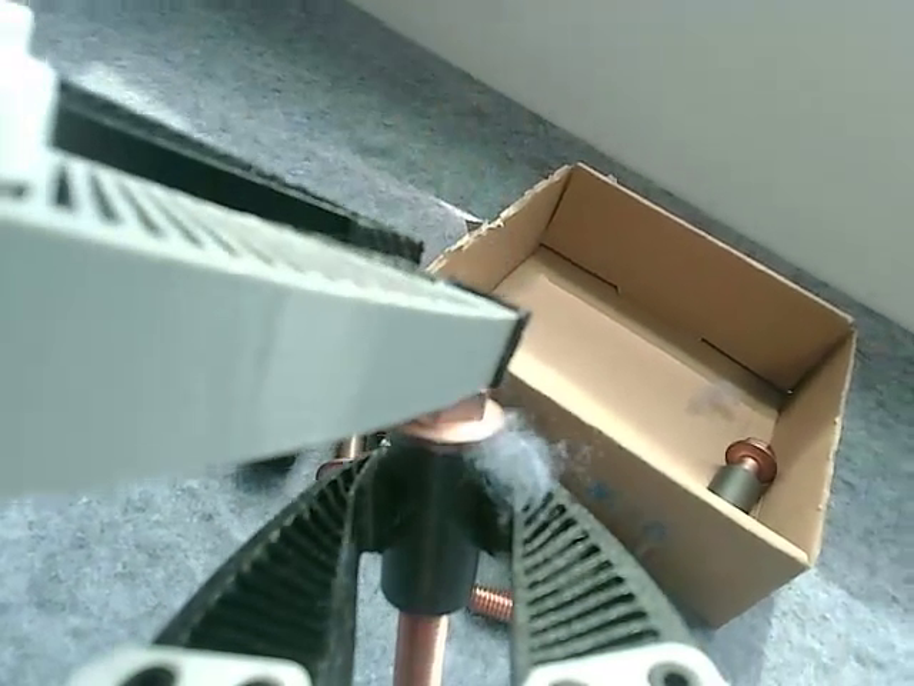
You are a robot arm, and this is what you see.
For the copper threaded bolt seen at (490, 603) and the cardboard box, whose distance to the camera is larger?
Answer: the cardboard box
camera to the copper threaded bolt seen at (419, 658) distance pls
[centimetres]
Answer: 11.8cm
